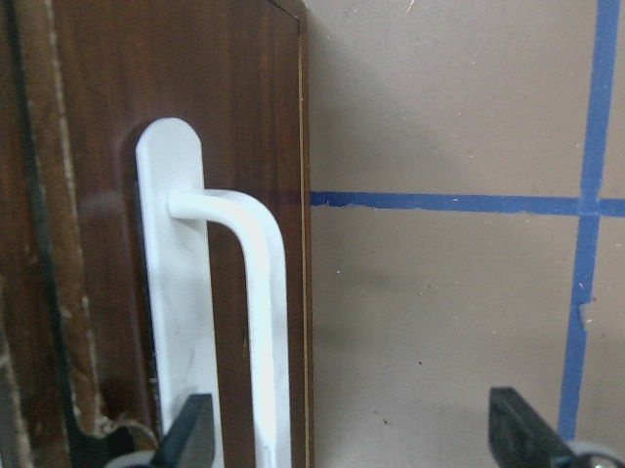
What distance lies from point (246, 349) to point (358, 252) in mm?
119

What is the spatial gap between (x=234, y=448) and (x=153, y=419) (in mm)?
61

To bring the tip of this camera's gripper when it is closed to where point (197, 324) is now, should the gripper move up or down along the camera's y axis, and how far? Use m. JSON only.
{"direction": "up", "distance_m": 0.029}

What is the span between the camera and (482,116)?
0.820 ft

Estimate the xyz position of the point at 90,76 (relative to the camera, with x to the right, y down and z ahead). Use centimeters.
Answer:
(-5.6, -3.8, 11.0)

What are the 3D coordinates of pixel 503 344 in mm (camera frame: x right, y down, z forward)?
(111, 68, 270)

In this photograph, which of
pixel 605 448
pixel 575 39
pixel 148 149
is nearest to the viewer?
pixel 148 149

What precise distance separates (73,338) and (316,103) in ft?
0.674

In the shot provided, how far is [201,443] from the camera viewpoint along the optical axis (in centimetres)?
12.9

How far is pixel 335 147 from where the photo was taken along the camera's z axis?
280mm

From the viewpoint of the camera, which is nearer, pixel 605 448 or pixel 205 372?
pixel 205 372

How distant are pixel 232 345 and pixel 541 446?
0.114 metres

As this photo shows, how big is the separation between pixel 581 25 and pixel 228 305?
0.723ft

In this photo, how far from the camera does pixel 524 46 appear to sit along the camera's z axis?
0.777ft

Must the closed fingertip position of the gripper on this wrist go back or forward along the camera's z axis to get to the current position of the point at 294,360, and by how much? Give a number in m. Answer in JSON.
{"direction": "forward", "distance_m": 0.125}

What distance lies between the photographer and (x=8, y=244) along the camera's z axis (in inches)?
3.93

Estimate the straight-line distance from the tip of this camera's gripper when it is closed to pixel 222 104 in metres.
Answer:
0.121

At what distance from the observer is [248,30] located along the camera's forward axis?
0.647 feet

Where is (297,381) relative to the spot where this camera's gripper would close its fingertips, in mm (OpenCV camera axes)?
(-24, 37, 131)

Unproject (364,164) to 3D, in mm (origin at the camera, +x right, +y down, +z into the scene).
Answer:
(28, -41, 276)

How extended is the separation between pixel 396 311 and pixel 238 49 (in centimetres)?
18.2

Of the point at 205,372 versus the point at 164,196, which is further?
the point at 205,372

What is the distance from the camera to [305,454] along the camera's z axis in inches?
12.36

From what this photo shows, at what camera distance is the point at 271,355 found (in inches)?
5.17

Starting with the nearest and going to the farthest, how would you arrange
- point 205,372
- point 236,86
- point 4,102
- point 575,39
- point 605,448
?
point 4,102 → point 205,372 → point 236,86 → point 575,39 → point 605,448

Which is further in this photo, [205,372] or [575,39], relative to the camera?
[575,39]

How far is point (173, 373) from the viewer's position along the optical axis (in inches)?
5.41
